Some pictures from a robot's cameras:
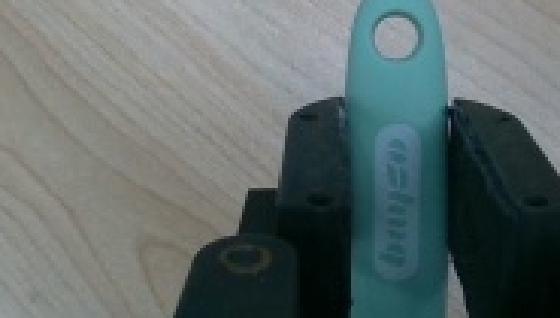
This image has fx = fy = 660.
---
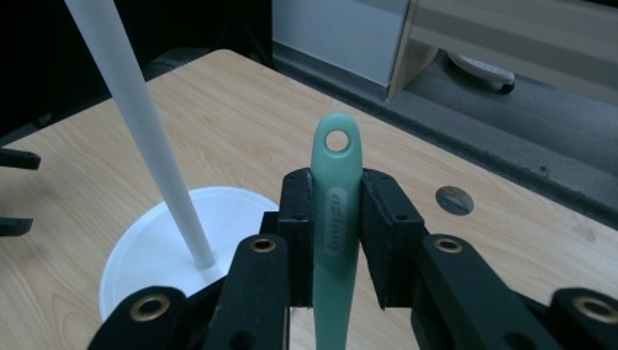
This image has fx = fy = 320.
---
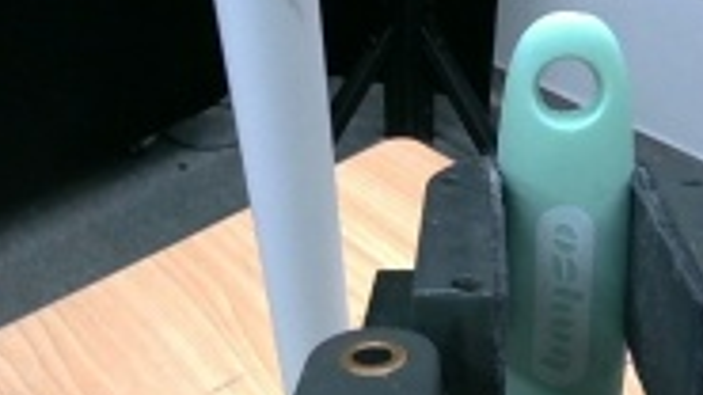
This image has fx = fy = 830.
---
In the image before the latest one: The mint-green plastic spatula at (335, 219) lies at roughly eleven centimetres from the camera.
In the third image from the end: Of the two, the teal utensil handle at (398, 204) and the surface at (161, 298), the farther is the surface at (161, 298).
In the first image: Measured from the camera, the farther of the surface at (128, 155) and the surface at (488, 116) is the surface at (128, 155).
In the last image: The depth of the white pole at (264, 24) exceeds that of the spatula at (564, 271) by five centimetres.
